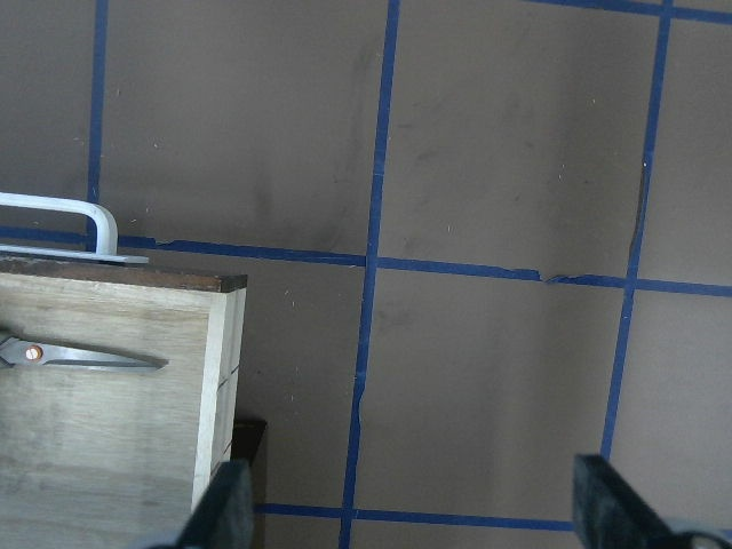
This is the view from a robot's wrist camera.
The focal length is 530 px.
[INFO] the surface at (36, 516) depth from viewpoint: 0.354 m.
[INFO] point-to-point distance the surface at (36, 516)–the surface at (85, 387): 0.095 m.
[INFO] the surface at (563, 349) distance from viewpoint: 0.489 m.
